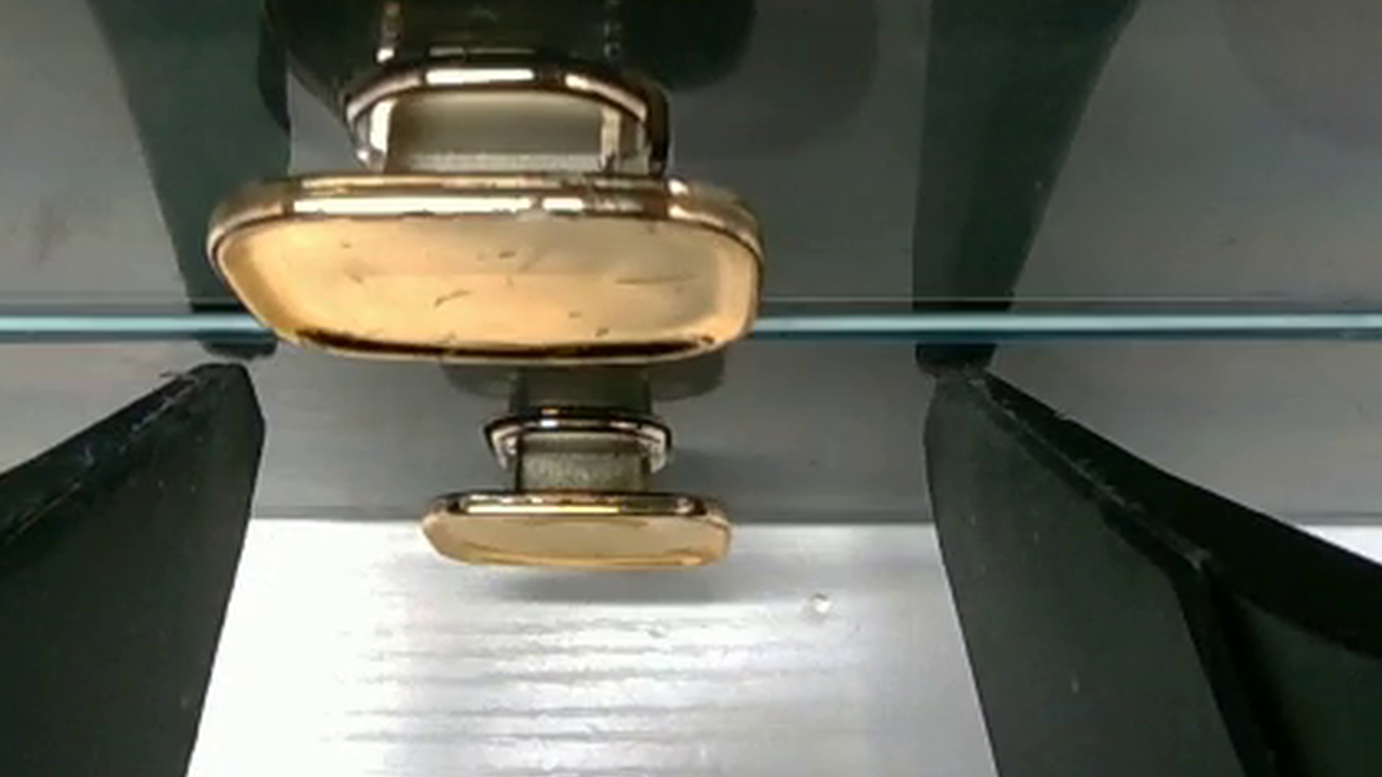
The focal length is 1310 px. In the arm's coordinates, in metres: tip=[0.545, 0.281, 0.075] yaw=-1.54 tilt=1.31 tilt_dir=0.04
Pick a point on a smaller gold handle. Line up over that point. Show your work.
Smaller gold handle: pixel (576, 530)
Spot straight below the gripper: (583, 399)
Gap right in the image: about -0.003 m
Gap up in the image: about -0.009 m
Image right, in the arm's axes = (cos(yaw), sin(yaw)) = (cos(-1.54), sin(-1.54)) = (0.031, -1.000)
Image up, in the arm's axes = (-sin(yaw), cos(yaw)) = (1.000, 0.031)
Move = gap right * image right + gap up * image up = -0.003 * (0.031, -1.000) + (-0.009) * (1.000, 0.031) = (-0.009, 0.003) m
New position = tip + move = (0.545, 0.281) + (-0.009, 0.003) = (0.536, 0.284) m
Distance to move = sqrt((-0.009)^2 + 0.003^2) = 0.009 m
Lined up before the move (within 0.02 m)? 0.009 < 0.02, so yes
